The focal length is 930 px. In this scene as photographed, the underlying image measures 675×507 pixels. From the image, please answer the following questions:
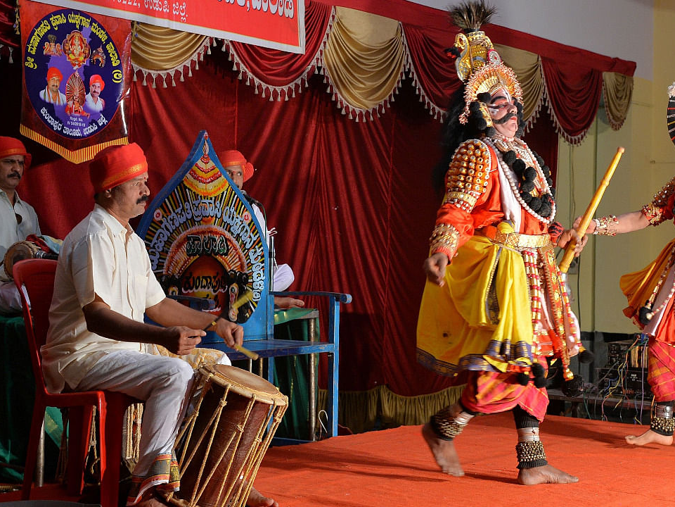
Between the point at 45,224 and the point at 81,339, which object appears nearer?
the point at 81,339

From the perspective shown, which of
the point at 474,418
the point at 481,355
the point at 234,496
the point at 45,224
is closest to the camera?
the point at 234,496

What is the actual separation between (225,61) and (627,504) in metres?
3.30

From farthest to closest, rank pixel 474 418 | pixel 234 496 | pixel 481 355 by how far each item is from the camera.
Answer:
pixel 474 418 > pixel 481 355 > pixel 234 496

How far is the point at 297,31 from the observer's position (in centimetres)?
541

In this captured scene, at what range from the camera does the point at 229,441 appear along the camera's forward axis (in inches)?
118

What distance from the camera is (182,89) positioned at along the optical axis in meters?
5.21

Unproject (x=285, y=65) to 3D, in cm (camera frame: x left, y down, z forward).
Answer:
(30, -109, 538)

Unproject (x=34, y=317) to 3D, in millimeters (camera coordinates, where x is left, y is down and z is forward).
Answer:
(1063, 226, 3278)

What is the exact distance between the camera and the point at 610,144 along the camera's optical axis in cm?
861

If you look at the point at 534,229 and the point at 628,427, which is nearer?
the point at 534,229

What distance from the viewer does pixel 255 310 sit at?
4.63 meters

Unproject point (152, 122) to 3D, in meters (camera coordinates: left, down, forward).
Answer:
(1.00, -0.71, 5.06)

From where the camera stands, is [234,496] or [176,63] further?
[176,63]

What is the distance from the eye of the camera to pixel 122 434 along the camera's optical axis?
319 centimetres

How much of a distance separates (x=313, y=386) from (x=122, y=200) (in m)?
2.14

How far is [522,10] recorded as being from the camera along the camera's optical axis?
723 cm

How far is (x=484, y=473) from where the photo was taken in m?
4.08

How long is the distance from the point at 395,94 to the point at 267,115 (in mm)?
1030

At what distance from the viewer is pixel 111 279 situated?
3051 mm

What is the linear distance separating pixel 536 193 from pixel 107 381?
1914mm

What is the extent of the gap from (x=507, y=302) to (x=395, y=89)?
2.82 m

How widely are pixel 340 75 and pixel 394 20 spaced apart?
2.03 feet
